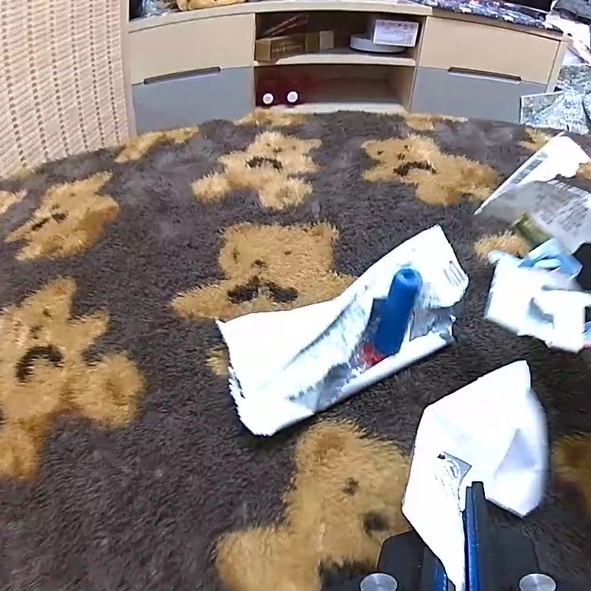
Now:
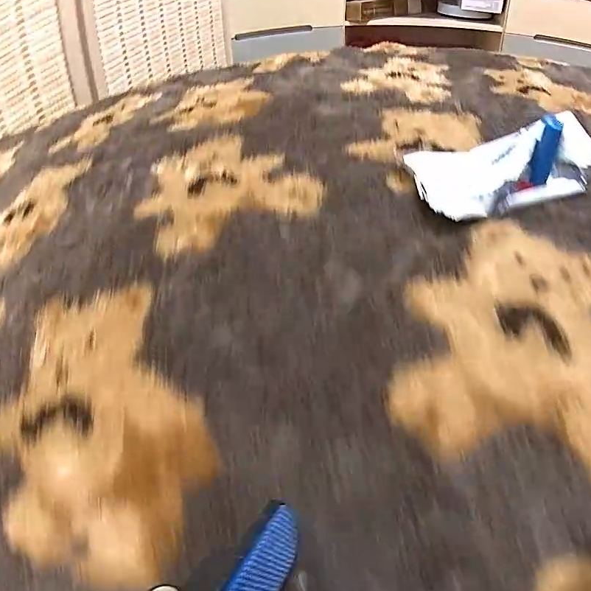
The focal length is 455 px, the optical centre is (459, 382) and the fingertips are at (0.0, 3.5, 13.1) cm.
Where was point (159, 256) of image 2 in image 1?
out of view
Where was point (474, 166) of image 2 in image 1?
[299, 343]
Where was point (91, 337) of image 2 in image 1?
out of view
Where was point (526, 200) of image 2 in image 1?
[368, 379]
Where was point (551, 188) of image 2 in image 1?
[404, 353]
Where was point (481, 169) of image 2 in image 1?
[304, 350]
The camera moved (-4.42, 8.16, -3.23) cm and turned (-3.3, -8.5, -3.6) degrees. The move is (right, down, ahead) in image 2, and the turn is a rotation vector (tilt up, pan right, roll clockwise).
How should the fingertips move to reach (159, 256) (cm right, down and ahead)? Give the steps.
Match in image 1: out of view, so can't triangulate
Depth by eye ≈ 17.6 cm
Right of the camera ≈ -14.3 cm
Down from the camera ≈ -6.0 cm
Offset = (right, down, depth) − fingertips = (-14.3, -6.0, 17.6) − (0.0, 3.5, 13.1) = (-14.3, -9.5, 4.5) cm
Between the fingers? no
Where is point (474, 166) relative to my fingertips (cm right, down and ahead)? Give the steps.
Match in image 1: (299, 343)
Lens distortion: too large to triangulate
Depth by eye ≈ 21.0 cm
Right of the camera ≈ 0.7 cm
Down from the camera ≈ -10.9 cm
Offset = (right, down, depth) − fingertips = (0.7, -10.9, 21.0) − (0.0, 3.5, 13.1) = (0.7, -14.4, 7.9) cm
Between the fingers? no
